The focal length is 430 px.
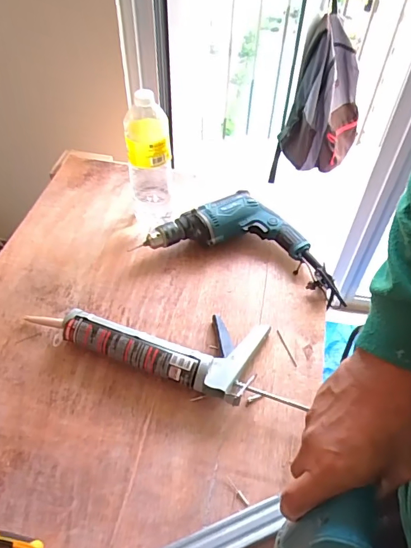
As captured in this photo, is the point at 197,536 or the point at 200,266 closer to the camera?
the point at 197,536

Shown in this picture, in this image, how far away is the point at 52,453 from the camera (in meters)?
0.576

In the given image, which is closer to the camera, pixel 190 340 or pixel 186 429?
pixel 186 429

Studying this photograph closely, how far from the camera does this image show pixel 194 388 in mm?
619

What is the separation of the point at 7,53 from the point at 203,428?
3.752 ft

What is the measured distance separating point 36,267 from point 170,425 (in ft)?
1.247

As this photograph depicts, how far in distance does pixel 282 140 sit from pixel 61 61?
75.5cm

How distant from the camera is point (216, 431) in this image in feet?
1.985

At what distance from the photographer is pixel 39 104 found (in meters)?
1.346

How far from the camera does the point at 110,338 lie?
642 millimetres

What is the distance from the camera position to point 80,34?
1.132 meters

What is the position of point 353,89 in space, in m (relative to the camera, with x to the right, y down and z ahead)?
(0.520, -0.650, 1.530)

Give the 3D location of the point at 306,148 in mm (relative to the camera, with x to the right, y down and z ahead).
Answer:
(358, -447, 1543)

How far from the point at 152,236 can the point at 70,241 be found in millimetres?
167

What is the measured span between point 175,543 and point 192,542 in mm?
20

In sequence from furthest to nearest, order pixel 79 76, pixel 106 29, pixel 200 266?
pixel 79 76 → pixel 106 29 → pixel 200 266

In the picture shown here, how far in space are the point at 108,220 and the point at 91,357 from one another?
31.0cm

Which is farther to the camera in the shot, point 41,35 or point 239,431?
point 41,35

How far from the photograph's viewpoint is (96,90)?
1322mm

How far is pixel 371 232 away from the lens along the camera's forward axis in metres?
1.402

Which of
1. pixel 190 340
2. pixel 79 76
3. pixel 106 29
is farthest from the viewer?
pixel 79 76

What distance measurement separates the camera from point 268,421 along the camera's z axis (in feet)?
2.025

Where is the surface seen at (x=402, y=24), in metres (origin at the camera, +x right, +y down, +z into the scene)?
(0.825, -1.048, 1.821)
